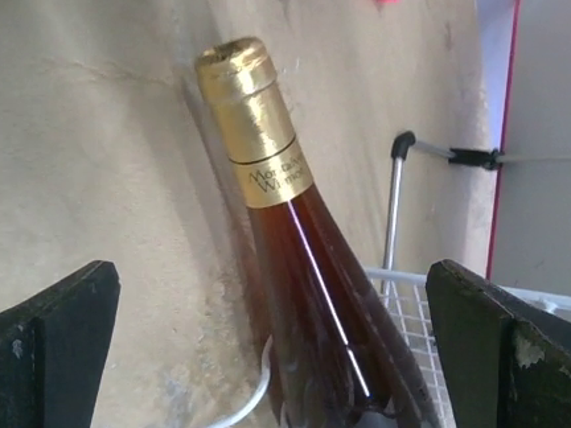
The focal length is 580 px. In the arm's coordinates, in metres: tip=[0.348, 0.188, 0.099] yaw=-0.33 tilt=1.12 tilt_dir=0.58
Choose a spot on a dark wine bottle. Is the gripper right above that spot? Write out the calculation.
Dark wine bottle: at (362, 414)
Spot straight below the gripper: (70, 239)
Gap right in the picture: about 0.107 m
Gap up in the picture: about -0.088 m
Picture right, in the arm's axes = (cos(yaw), sin(yaw)) = (cos(-0.33), sin(-0.33)) = (0.946, -0.324)
Picture up, in the arm's axes = (-sin(yaw), cos(yaw)) = (0.324, 0.946)
Move = gap right * picture right + gap up * picture up = 0.107 * (0.946, -0.324) + (-0.088) * (0.324, 0.946) = (0.073, -0.118) m
Target = tip + move = (0.348, 0.188) + (0.073, -0.118) = (0.421, 0.070) m
Length of the move = sqrt(0.073^2 + (-0.118)^2) = 0.139 m
Lined up (within 0.02 m)? 0.139 >= 0.02, so no
